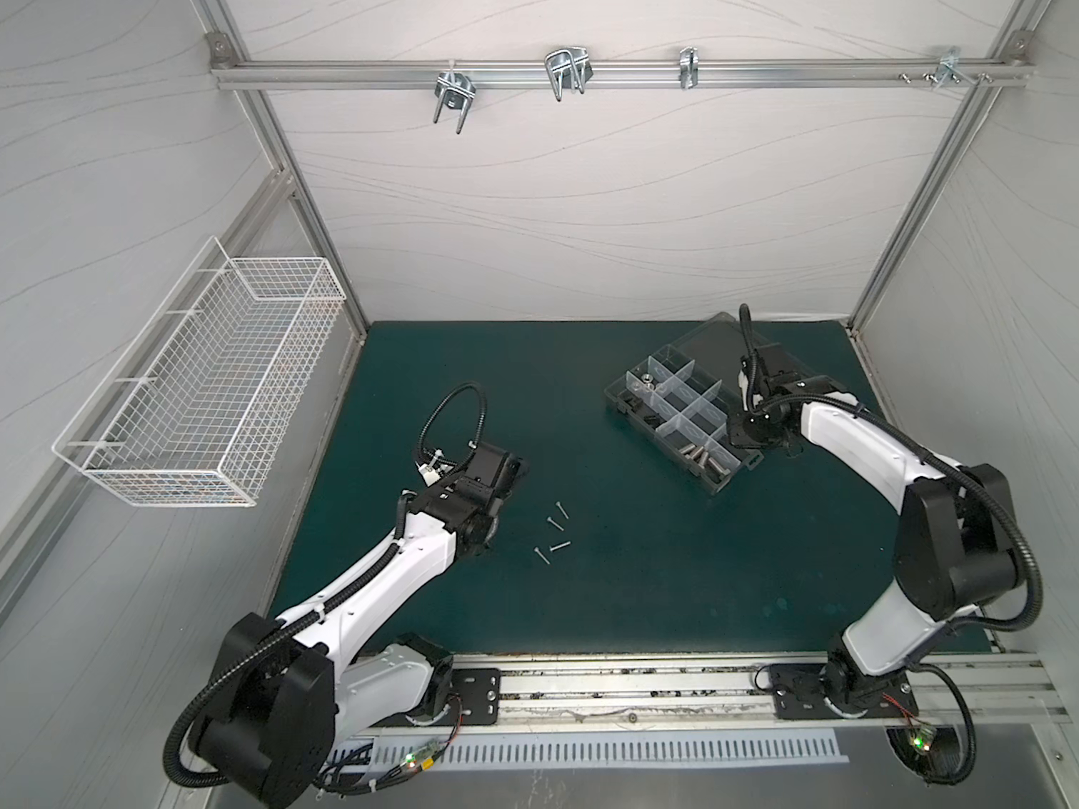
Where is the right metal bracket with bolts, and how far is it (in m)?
(950, 68), 0.786 m
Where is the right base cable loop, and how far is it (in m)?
(933, 751), 0.733 m
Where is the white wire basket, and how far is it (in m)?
(202, 410), 0.697 m
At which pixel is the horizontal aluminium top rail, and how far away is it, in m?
(545, 73), 0.691 m
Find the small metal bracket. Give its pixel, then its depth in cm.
(690, 76), 80.3 cm
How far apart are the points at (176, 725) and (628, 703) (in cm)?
55.4
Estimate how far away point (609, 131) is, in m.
0.923
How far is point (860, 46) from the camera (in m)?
0.822
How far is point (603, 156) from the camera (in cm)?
95.2
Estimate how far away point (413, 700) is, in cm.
62.3
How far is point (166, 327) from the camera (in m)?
0.679
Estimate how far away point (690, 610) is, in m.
0.834
